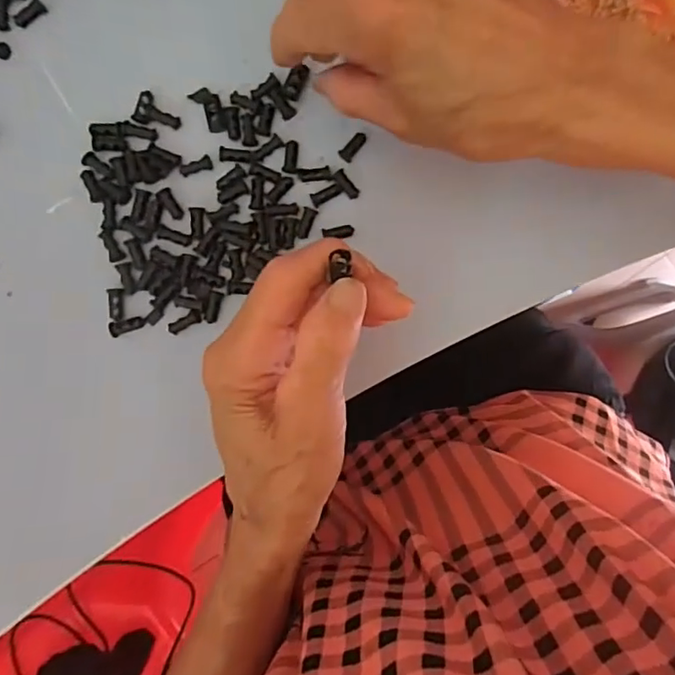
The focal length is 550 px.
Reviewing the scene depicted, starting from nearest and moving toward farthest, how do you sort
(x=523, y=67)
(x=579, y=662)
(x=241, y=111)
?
(x=523, y=67), (x=579, y=662), (x=241, y=111)

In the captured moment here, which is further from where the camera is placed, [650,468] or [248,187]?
[650,468]

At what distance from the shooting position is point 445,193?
294 mm

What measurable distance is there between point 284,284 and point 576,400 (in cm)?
29.1

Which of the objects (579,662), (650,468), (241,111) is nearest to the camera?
(579,662)

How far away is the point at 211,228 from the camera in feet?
0.94

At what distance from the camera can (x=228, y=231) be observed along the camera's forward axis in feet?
0.94

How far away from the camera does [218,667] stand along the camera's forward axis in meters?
0.28

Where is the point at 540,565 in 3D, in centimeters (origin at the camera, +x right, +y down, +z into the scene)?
(9.4, 10.4, 25.2)

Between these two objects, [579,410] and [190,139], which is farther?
[579,410]

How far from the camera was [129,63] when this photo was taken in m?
0.28

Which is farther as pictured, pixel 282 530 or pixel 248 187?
pixel 248 187

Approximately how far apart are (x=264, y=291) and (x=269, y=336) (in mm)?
18

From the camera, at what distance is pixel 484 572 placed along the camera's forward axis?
0.871 feet

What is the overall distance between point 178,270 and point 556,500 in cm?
22.1

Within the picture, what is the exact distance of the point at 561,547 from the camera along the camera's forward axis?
0.25 metres

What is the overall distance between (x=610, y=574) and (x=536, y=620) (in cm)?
3.7

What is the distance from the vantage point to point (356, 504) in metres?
0.35

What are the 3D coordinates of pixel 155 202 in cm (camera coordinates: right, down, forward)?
(-9.2, -7.0, 28.6)

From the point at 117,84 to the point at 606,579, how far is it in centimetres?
32.2

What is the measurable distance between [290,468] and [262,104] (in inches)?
7.22

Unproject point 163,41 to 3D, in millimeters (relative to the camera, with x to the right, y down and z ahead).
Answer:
(-89, -153, 280)

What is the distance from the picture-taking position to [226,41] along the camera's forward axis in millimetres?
286
